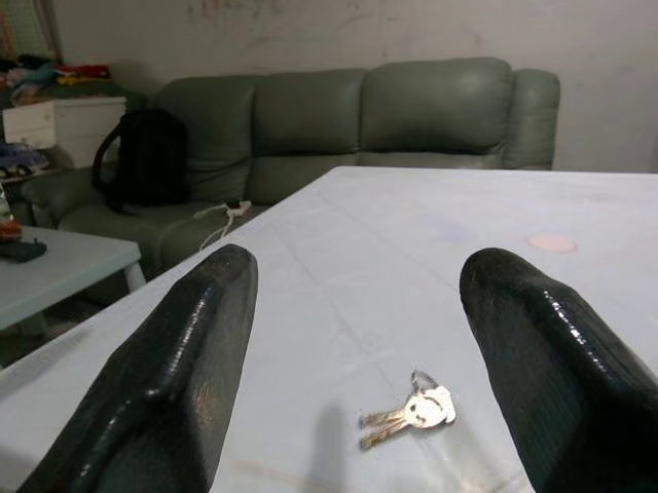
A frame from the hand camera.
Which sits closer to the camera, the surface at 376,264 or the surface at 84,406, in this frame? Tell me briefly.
The surface at 84,406, I think.
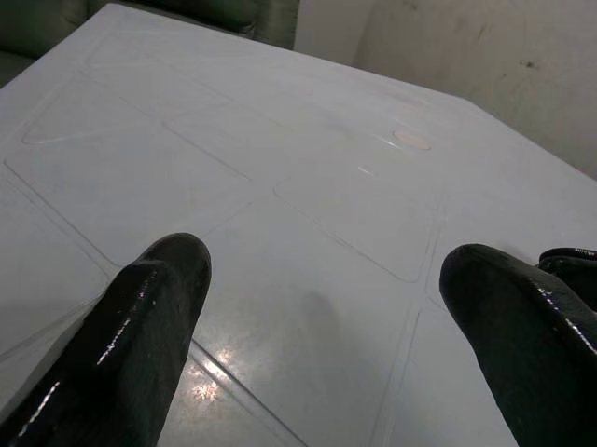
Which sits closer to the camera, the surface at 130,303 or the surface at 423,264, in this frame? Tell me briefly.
The surface at 130,303, I think.
